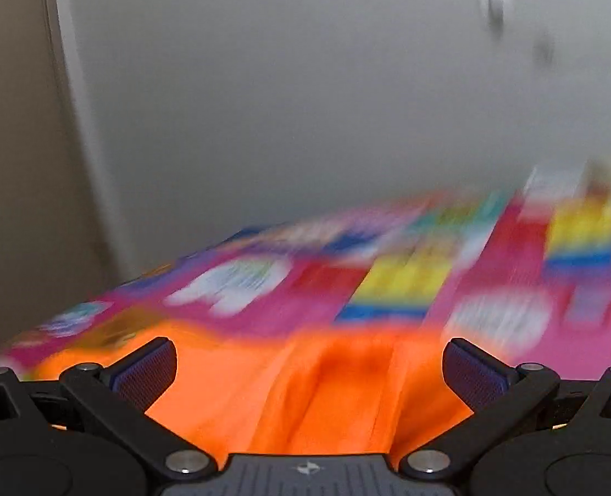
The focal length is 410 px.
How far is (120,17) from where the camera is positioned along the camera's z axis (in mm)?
1159

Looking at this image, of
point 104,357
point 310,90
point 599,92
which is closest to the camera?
point 104,357

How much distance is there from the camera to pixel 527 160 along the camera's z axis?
0.874 metres

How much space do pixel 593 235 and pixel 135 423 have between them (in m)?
0.543

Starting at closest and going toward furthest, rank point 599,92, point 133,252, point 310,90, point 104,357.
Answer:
point 104,357
point 599,92
point 310,90
point 133,252

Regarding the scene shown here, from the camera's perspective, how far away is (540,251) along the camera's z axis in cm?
45.7

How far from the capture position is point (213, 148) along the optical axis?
4.058ft

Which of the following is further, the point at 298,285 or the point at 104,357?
the point at 298,285

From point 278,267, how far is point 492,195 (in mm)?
477

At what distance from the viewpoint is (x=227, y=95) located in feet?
3.739

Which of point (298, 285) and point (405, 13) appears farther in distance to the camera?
point (405, 13)

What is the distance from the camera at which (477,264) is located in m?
0.423

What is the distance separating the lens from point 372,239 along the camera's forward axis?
0.688m

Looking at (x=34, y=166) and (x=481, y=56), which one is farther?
(x=34, y=166)

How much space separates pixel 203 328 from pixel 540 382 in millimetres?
424

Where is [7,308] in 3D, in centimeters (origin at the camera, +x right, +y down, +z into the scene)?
(-96.0, 19.9, 106.5)

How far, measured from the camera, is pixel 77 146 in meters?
1.327

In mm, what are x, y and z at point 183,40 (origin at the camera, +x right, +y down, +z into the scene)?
(-376, -634, 1110)

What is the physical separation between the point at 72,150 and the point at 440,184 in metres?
1.254

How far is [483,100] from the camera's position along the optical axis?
86.4cm

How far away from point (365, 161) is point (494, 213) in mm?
470

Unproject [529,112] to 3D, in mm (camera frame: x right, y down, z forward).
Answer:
(524, -315, 825)

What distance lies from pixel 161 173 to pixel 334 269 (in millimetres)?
1045
